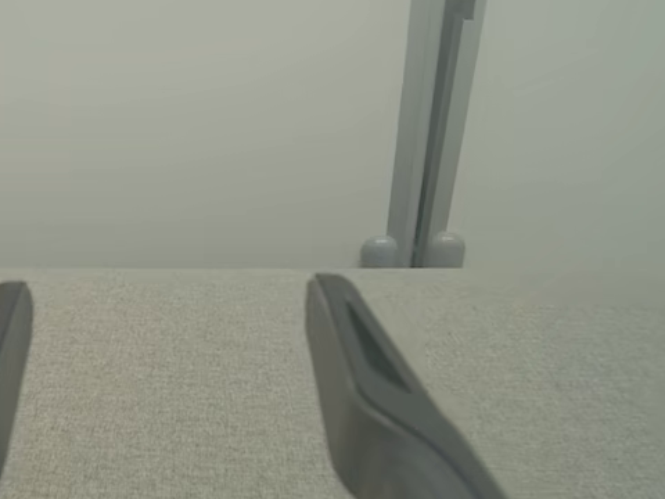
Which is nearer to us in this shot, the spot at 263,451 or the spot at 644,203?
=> The spot at 263,451
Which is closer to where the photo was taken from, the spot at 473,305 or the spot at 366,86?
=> The spot at 473,305
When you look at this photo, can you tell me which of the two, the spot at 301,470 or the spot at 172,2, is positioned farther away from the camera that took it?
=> The spot at 172,2
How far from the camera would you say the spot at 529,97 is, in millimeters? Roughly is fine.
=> 731 millimetres
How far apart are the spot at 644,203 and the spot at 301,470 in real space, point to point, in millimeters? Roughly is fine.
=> 625 millimetres
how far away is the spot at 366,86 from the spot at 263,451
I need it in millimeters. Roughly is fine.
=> 455 millimetres
